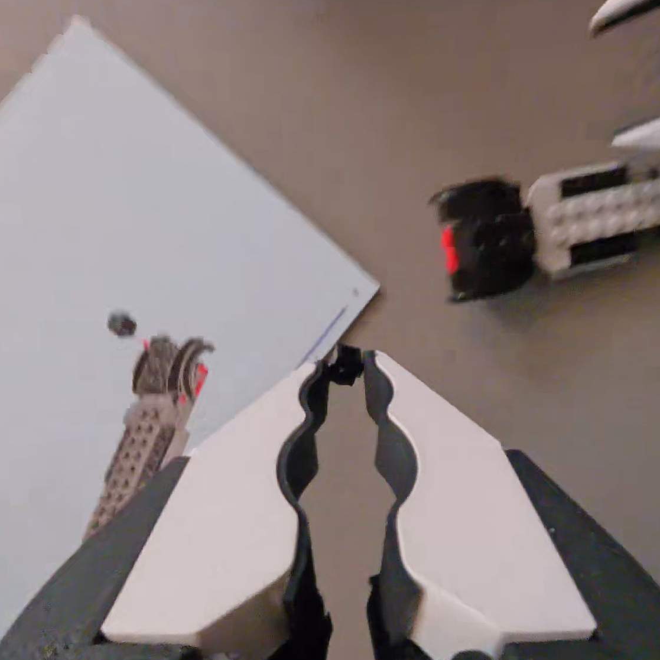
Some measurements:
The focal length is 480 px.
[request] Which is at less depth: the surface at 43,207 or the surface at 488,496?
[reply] The surface at 488,496
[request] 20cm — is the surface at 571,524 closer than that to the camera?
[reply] Yes
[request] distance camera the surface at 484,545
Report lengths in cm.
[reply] 7.0cm
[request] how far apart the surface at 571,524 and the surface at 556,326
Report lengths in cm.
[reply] 13.9cm
